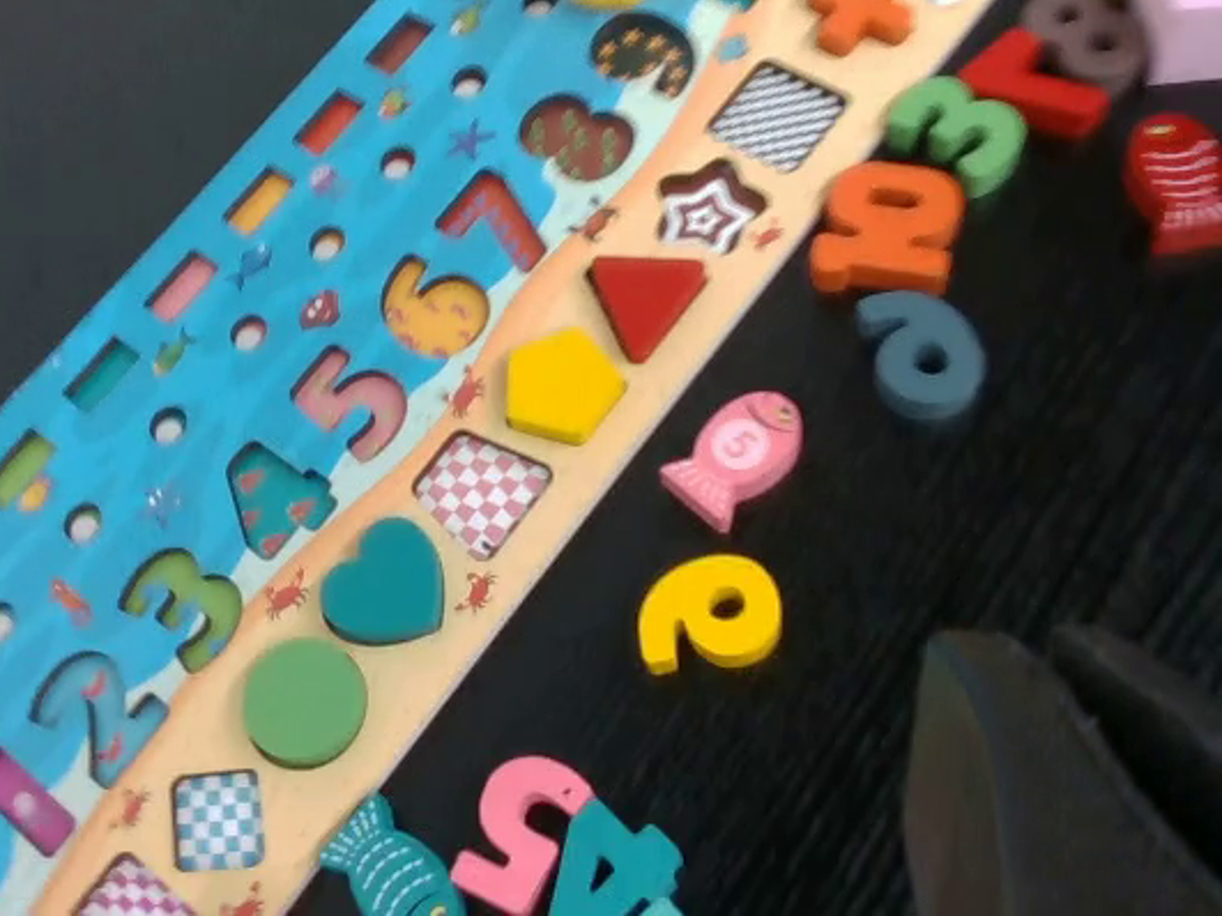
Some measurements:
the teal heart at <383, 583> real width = 0.035m
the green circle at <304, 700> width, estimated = 0.036m
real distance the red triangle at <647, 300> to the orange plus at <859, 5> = 0.126m
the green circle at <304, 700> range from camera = 0.387m
